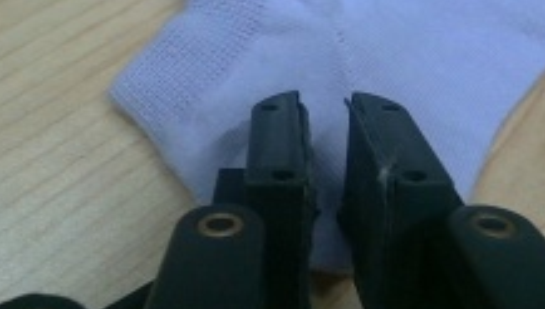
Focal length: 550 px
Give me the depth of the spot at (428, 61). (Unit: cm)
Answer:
It's roughly 12.4 cm from the lens.
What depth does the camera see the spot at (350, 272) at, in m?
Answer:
Close to 0.096 m.
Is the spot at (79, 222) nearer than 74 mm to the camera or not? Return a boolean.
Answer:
False
